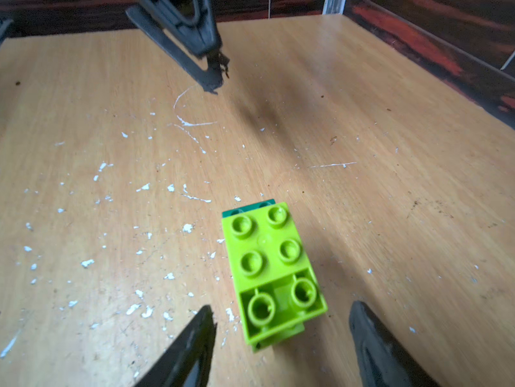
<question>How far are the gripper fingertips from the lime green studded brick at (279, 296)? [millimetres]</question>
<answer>Roughly 9 millimetres.</answer>
